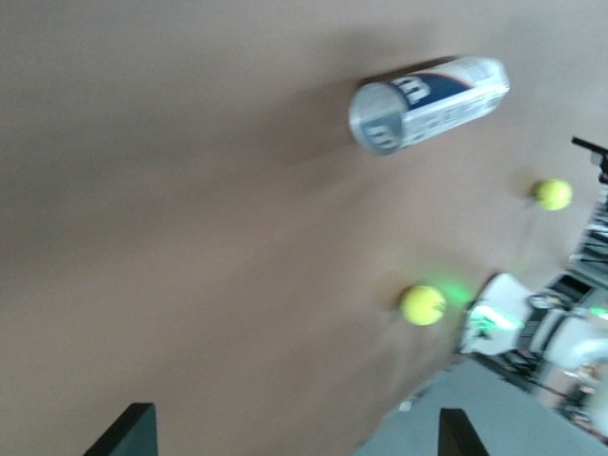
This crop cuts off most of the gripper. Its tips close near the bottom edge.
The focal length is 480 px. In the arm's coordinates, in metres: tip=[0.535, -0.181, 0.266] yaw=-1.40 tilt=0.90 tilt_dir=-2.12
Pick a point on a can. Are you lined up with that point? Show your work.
Can: pixel (400, 112)
Where the gripper would land if it went straight down: (34, 176)
Gap right in the picture ≈ 0.324 m
Gap up in the picture ≈ -0.024 m (measured parallel to the ground, though from here the point appears above the landing spot)
Picture right, in the arm's axes = (cos(yaw), sin(yaw)) = (cos(-1.40), sin(-1.40)) = (0.170, -0.985)
Picture up, in the arm's axes = (-sin(yaw), cos(yaw)) = (0.985, 0.170)
Move = gap right · picture right + gap up · picture up = 0.324 · (0.170, -0.985) + (-0.024) · (0.985, 0.170) = (0.031, -0.323) m
Goal = tip + move = (0.535, -0.181) + (0.031, -0.323) = (0.566, -0.504) m
Distance to move = √(0.031² + (-0.323)²) = 0.324 m
Lined up (within 0.02 m)? 0.324 ≥ 0.02, so no
